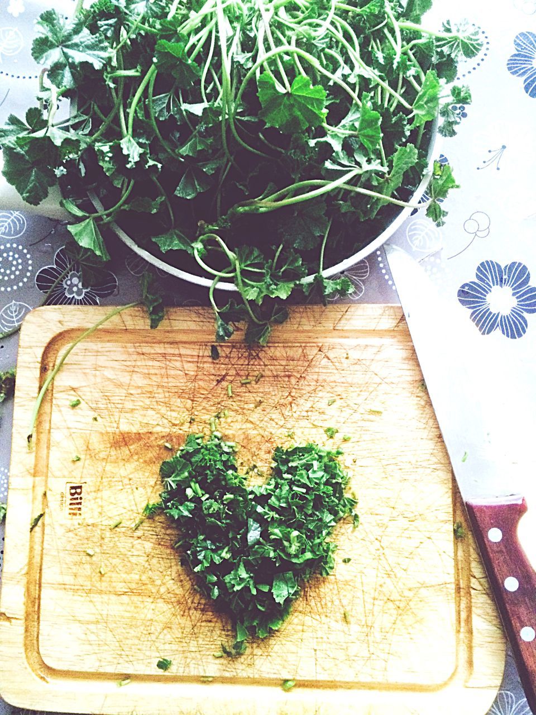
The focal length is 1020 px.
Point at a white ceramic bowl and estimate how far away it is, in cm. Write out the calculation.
Pixel: (307, 279)
Endpoints: (147, 262), (421, 196)
Size in the image = √((421 - 147)² + (262 - 196)²) = 282 px
True size ≈ 18.4 cm
Distance from the camera = focal length · true size / size in the image = 1020 · 18.4 / 282 = 66.6 cm
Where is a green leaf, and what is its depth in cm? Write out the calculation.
Pixel: (66, 48)
Endpoints: (36, 23), (99, 68)
Size in the image = √((99 - 36)² + (68 - 23)²) = 77 px
True size ≈ 4.6 cm
Distance from the camera = focal length · true size / size in the image = 1020 · 4.6 / 77 = 60.9 cm
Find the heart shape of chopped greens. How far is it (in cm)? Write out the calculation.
Pixel: (254, 527)
Endpoints: (218, 433), (286, 615)
Size in the image = √((286 - 218)² + (615 - 433)²) = 194 px
True size ≈ 13.2 cm
Distance from the camera = focal length · true size / size in the image = 1020 · 13.2 / 194 = 69.4 cm
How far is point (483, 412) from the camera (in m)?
0.705
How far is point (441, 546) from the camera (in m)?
0.712
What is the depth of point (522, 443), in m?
0.714
